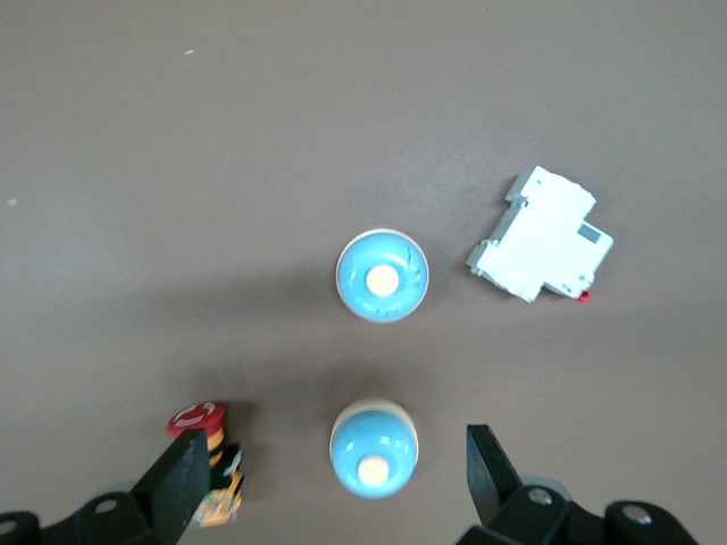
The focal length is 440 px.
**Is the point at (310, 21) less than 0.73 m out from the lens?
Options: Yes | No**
Yes

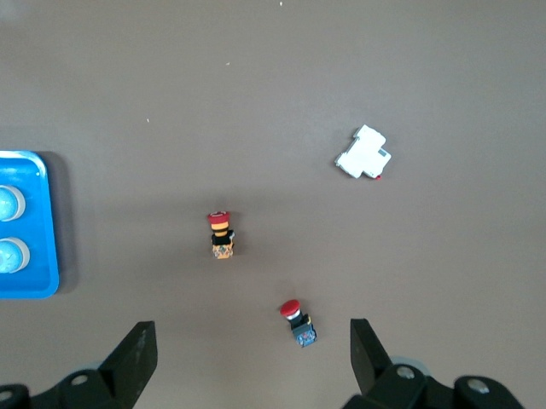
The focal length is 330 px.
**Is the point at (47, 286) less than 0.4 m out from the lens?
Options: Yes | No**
No

